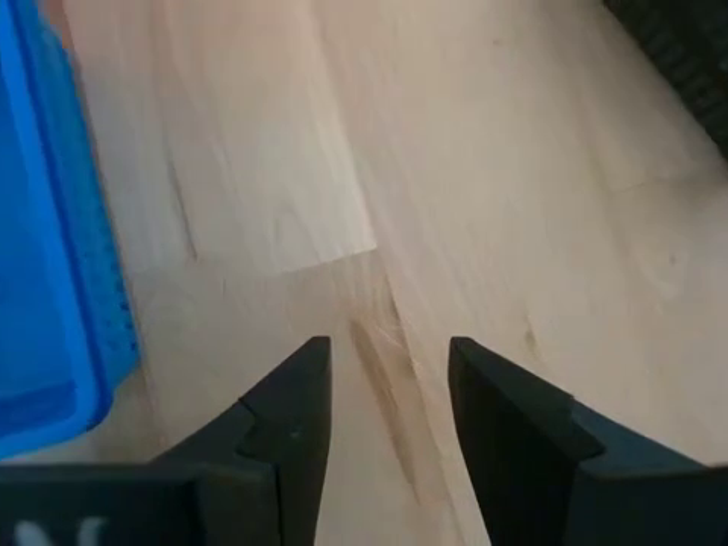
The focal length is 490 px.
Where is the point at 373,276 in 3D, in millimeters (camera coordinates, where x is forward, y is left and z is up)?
(187, -4, -1)

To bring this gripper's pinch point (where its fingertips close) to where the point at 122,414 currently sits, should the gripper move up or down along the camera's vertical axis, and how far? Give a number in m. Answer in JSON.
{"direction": "down", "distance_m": 0.033}

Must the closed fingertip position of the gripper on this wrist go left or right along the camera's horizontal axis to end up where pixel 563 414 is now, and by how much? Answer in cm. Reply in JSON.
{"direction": "right", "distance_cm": 2.0}

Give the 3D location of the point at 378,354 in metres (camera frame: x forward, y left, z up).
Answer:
(0.184, -0.005, -0.030)

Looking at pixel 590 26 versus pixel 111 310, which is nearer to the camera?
pixel 111 310

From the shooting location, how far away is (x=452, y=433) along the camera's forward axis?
182 mm

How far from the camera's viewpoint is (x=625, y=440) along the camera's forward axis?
0.06 meters

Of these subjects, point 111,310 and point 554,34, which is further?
point 554,34

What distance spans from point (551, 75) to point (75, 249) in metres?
0.18

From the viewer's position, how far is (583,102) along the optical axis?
19.8cm

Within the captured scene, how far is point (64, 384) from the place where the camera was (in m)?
0.17

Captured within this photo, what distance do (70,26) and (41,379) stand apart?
0.14 metres

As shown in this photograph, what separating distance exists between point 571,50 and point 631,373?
0.13m

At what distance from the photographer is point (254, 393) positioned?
7.5cm

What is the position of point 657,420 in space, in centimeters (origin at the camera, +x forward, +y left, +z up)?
(18.5, -11.0, -5.6)

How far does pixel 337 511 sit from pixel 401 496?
0.078 ft

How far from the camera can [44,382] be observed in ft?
0.57

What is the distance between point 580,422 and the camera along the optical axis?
0.07m

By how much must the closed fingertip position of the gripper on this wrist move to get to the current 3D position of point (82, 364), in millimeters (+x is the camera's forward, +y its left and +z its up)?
(4, 74, -3)

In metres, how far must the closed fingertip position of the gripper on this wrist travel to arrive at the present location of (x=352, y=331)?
0.08

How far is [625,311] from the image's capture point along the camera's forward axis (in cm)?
19.0

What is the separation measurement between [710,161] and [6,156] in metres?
0.28

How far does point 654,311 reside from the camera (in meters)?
0.19

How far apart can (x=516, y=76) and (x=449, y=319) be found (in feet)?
0.33
